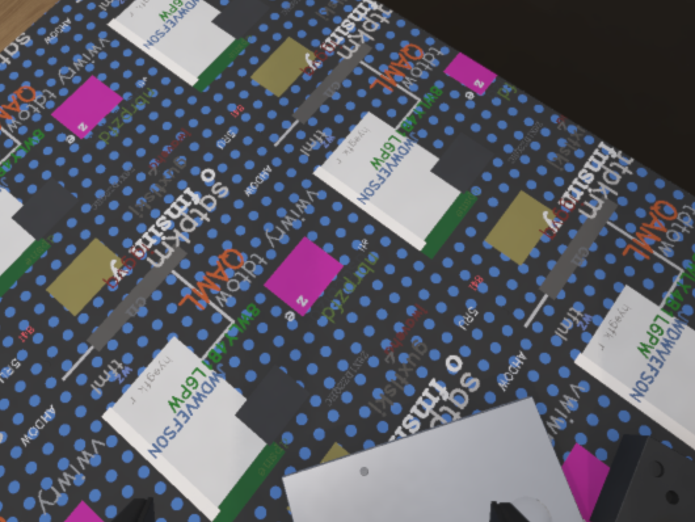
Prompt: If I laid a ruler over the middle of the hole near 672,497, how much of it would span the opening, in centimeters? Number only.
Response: 0.8

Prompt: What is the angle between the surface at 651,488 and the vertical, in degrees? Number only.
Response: 90

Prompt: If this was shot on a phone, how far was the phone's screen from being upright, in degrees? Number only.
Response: 74

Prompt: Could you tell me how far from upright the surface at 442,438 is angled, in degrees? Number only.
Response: 90

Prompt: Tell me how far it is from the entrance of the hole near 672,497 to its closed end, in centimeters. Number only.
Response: 0.7

